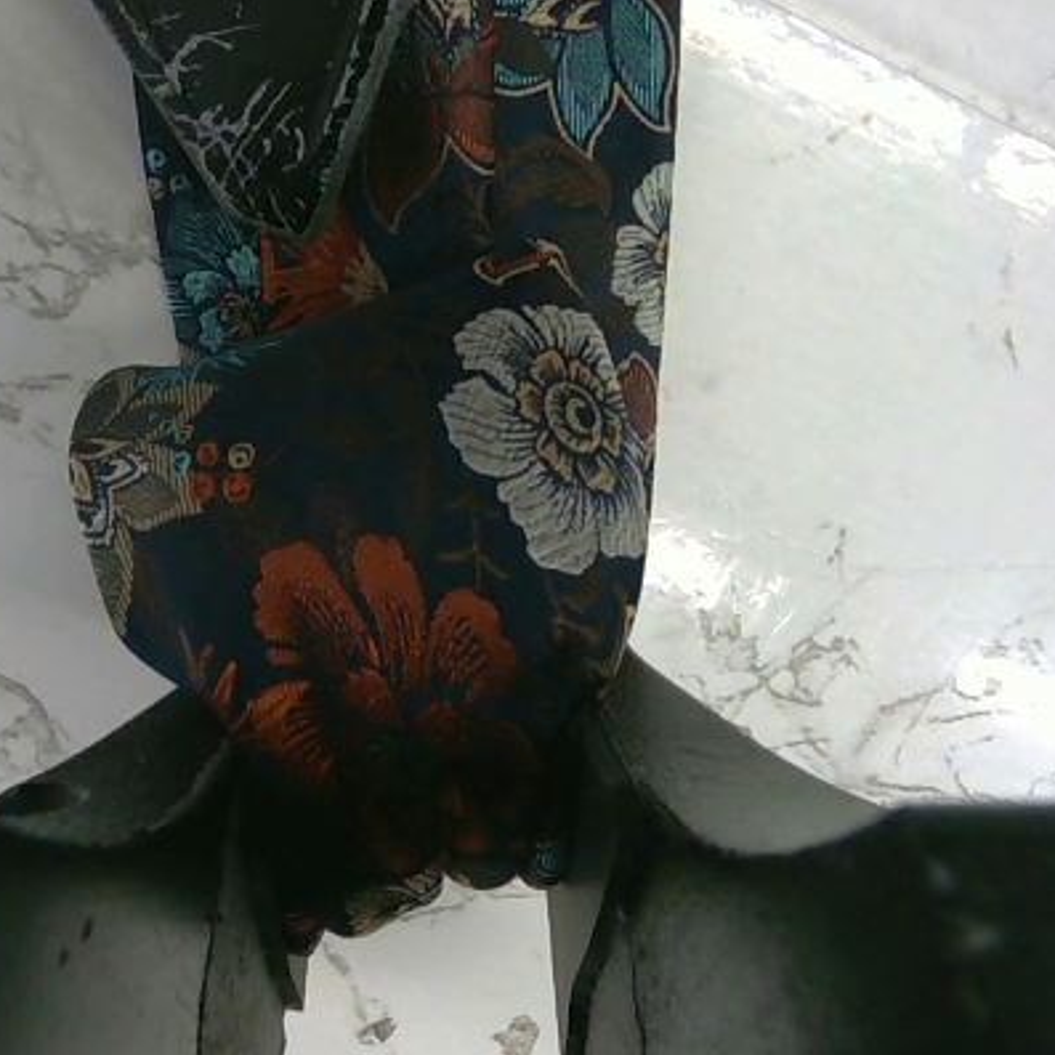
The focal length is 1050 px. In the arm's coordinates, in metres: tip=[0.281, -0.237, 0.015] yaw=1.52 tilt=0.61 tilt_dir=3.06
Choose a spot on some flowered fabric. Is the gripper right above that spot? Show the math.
Flowered fabric: pixel (368, 519)
Spot straight below the gripper: (434, 599)
Error right in the picture ≈ -0.006 m
Error up in the picture ≈ 0.027 m
Picture right, in the arm's axes = (cos(yaw), sin(yaw)) = (cos(1.52), sin(1.52)) = (0.051, 0.999)
Picture up, in the arm's axes = (-sin(yaw), cos(yaw)) = (-0.999, 0.051)
Move = error right × picture right + error up × picture up = -0.006 × (0.051, 0.999) + 0.027 × (-0.999, 0.051) = (-0.027, -0.005) m
Target = tip + move = (0.281, -0.237) + (-0.027, -0.005) = (0.254, -0.242) m
Length of the move = √((-0.027)² + (-0.005)²) = 0.027 m
Lined up (within 0.02 m)? 0.027 ≥ 0.02, so no
